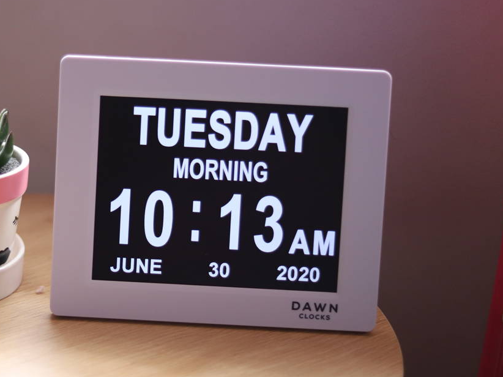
The black clock display sits 876 millimetres from the camera.
As far as I can tell, the white clock frame is 865 millimetres from the camera.
The digital calendar clock has a depth from the camera of 876 millimetres.
From the viewpoint of this photo, pixel [416, 3] is 1030 millimetres away.
The actual distance between the digital calendar clock at pixel [218, 194] and the white clock frame at pixel [218, 88] is close to 69 millimetres.
Seen from the camera, of pixel [377, 1] and pixel [139, 201] the further one is pixel [377, 1].
